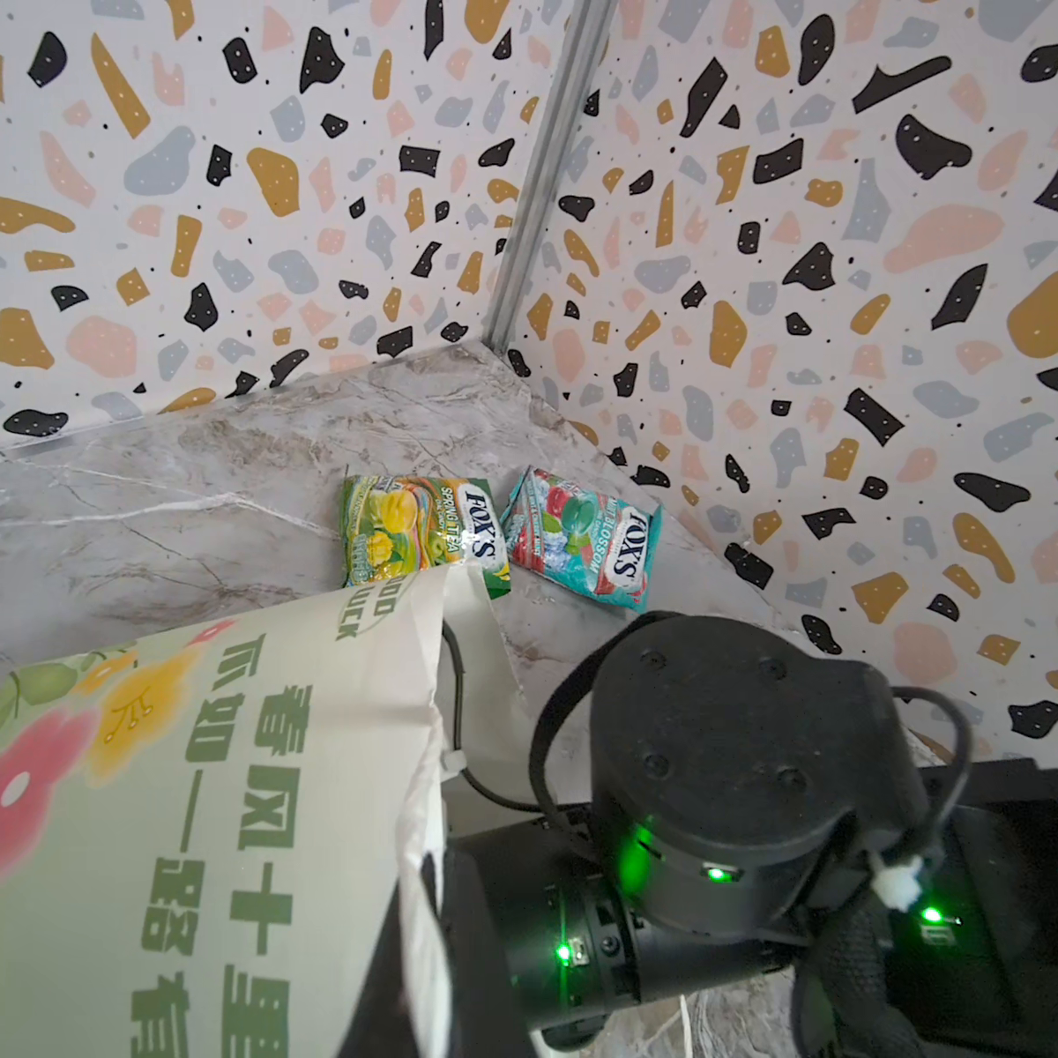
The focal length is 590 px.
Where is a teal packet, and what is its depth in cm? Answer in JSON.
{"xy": [583, 538], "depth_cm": 55.0}
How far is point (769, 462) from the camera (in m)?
0.636
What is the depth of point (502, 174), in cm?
68.4
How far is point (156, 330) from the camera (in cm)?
54.8
